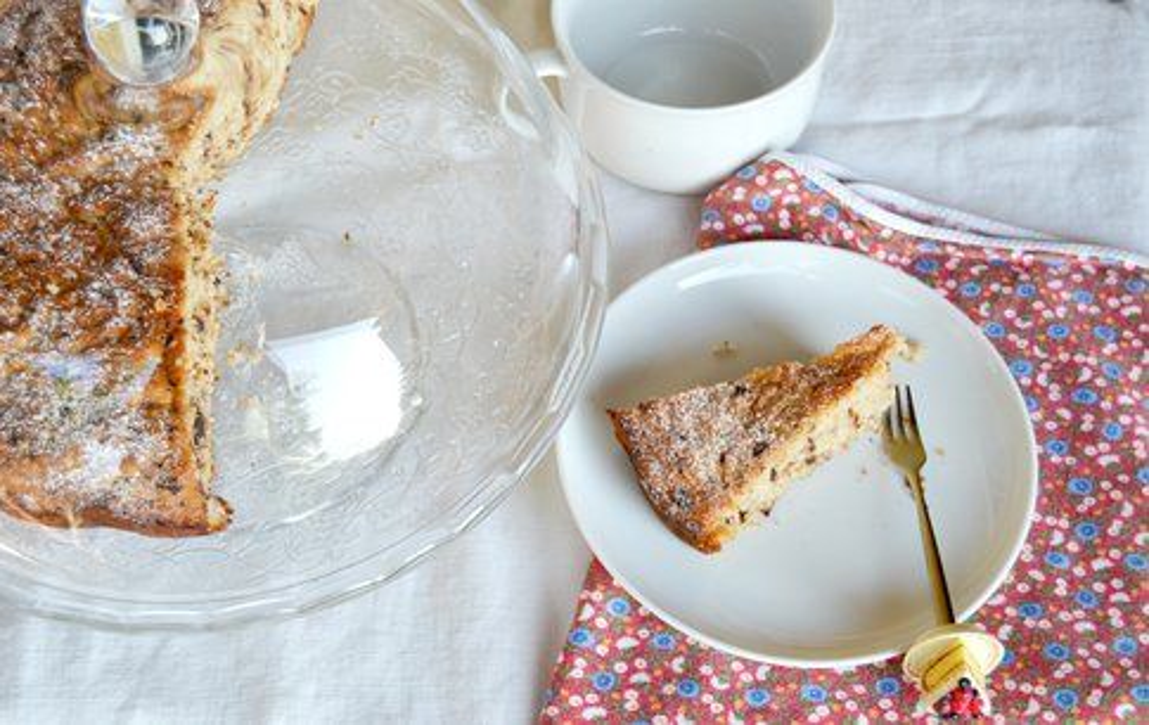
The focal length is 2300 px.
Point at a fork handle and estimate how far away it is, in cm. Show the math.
Location: (932, 553)
Endpoints: (913, 472), (946, 624)
Apparent span = sqrt((946 - 913)^2 + (624 - 472)^2) = 156 px
Actual span ≈ 5.9 cm
Depth = focal length * actual span / apparent span = 2300 * 5.9 / 156 = 87.0 cm
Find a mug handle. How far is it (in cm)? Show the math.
Location: (541, 69)
Endpoints: (510, 126), (555, 50)
Apparent span = sqrt((555 - 510)^2 + (126 - 50)^2) = 88 px
Actual span ≈ 3.6 cm
Depth = focal length * actual span / apparent span = 2300 * 3.6 / 88 = 94.1 cm
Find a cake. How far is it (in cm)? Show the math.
Location: (754, 437)
Endpoints: (643, 491), (903, 349)
Apparent span = sqrt((903 - 643)^2 + (491 - 349)^2) = 296 px
Actual span ≈ 11.7 cm
Depth = focal length * actual span / apparent span = 2300 * 11.7 / 296 = 90.9 cm
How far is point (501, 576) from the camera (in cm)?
92.2
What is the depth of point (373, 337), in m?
0.923
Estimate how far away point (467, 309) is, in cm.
92.5
